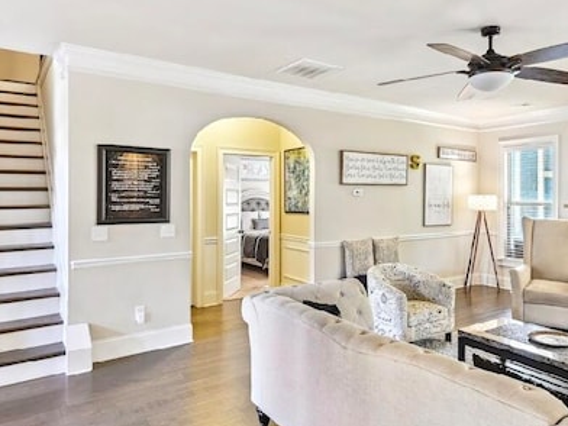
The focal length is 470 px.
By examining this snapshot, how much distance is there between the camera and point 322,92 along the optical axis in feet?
17.8

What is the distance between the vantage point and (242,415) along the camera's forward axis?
3165mm

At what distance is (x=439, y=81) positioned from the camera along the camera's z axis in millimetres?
4798

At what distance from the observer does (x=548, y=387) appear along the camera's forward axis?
2.83m

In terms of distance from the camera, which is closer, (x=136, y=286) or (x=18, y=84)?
(x=136, y=286)

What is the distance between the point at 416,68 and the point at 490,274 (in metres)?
4.15

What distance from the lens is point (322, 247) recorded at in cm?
571

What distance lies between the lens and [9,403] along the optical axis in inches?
141

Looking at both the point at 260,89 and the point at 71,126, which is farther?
the point at 260,89

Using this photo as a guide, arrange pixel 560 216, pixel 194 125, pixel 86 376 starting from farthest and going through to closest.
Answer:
1. pixel 560 216
2. pixel 194 125
3. pixel 86 376

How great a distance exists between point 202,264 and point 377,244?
2.30 m

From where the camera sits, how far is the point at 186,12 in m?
3.27

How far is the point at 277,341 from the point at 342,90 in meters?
3.54

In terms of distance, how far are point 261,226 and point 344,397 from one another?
8906 mm

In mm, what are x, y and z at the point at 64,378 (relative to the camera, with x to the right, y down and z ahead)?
(-1702, 1307, 3996)

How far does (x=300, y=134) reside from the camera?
5482mm

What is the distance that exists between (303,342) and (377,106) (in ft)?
14.0

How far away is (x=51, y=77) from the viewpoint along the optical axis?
5594mm

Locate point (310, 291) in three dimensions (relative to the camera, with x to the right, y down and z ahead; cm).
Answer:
(19, 52, 311)

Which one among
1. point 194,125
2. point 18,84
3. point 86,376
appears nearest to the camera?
point 86,376

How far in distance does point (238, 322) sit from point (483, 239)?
417 cm

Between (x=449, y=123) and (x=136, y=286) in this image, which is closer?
(x=136, y=286)

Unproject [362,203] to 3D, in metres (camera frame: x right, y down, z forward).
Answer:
(1.04, -0.12, 6.01)
